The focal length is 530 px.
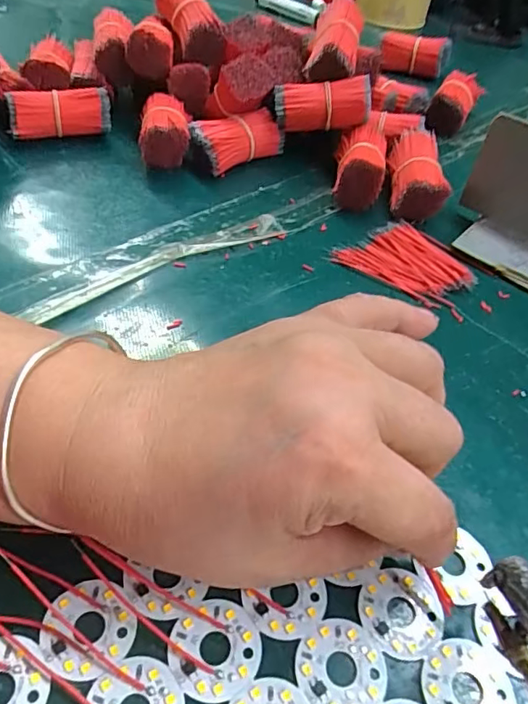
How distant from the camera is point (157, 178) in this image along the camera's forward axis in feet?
1.310

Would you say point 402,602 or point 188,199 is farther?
point 188,199

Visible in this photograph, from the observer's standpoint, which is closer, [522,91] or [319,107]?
[319,107]

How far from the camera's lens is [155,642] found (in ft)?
0.604

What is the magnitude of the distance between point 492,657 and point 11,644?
0.550 feet

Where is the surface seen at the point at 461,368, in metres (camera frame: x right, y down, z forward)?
(0.108, 0.009, 0.291)

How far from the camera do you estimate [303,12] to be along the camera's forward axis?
68.3 cm

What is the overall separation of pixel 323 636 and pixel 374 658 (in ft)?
0.061

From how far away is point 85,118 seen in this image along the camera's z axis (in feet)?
1.368

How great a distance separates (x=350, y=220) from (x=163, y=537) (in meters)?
0.281

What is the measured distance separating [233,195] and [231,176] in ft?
0.093

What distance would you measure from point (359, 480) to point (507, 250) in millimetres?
280

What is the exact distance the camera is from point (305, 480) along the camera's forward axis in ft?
0.467

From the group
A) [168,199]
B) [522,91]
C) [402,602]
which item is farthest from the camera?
[522,91]

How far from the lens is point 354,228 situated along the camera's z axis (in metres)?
0.370

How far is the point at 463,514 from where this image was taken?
23.0cm

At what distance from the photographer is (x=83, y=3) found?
2.242 feet

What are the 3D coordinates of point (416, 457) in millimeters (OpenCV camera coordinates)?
(48, 33, 167)

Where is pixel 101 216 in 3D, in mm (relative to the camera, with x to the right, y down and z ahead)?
(-110, -91, 360)

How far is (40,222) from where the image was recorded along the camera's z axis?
0.356m

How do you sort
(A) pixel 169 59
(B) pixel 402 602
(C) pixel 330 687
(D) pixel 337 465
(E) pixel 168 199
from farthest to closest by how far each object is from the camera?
(A) pixel 169 59, (E) pixel 168 199, (B) pixel 402 602, (C) pixel 330 687, (D) pixel 337 465

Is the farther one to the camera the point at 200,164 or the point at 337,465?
the point at 200,164

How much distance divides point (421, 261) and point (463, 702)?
0.247 m
